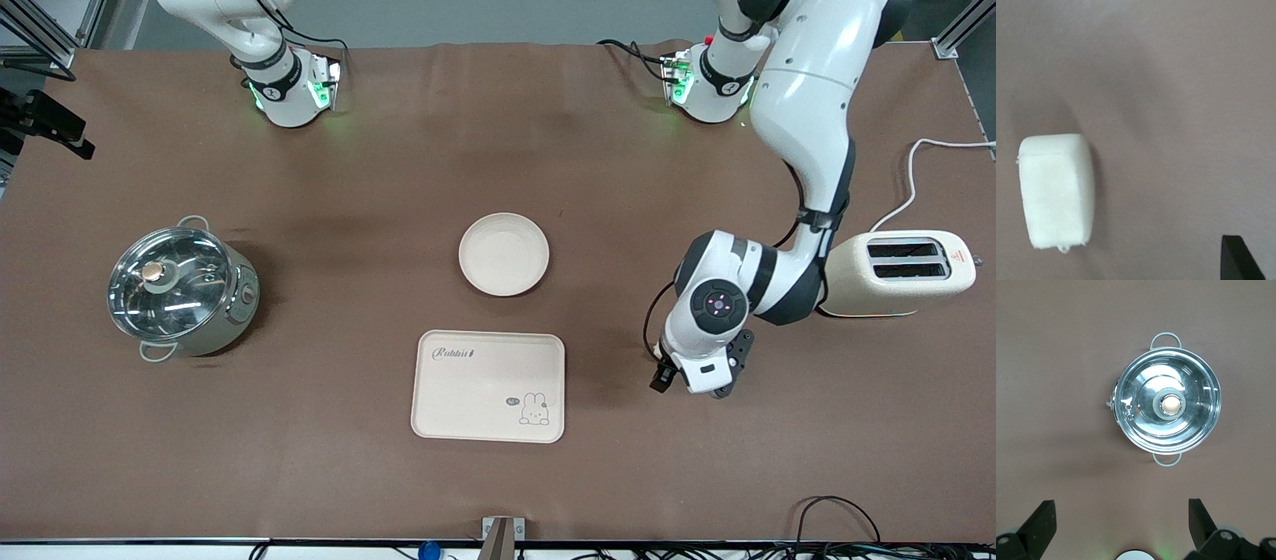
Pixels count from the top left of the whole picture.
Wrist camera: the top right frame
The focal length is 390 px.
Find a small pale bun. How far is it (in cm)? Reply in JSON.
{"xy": [1058, 189], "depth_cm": 19.6}
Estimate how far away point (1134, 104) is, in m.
0.232
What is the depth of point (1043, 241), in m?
0.199
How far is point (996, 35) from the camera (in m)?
0.234
